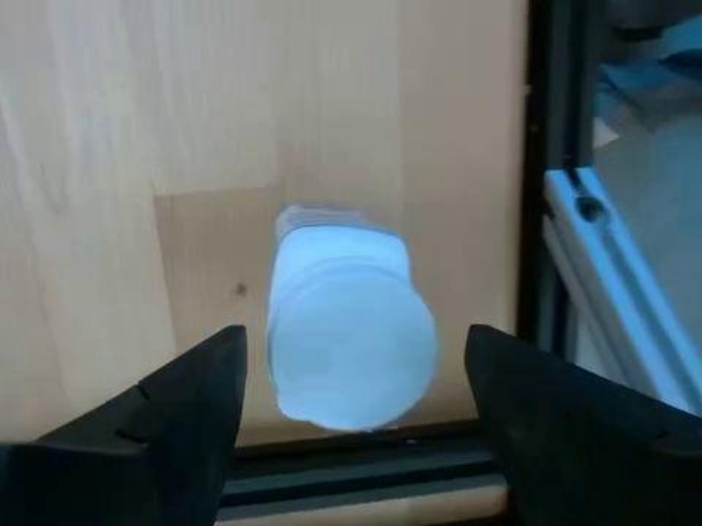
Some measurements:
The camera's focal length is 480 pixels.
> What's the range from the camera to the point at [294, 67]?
Approximately 16.9 cm
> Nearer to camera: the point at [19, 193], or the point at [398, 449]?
The point at [19, 193]
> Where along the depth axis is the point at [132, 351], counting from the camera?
Approximately 18.2 cm
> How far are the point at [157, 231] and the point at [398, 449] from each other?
Approximately 13.5 cm
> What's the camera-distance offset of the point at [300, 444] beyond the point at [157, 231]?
Approximately 3.1 cm
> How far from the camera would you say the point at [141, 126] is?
Approximately 16.3 cm
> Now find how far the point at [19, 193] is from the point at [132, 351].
Approximately 7.2 cm
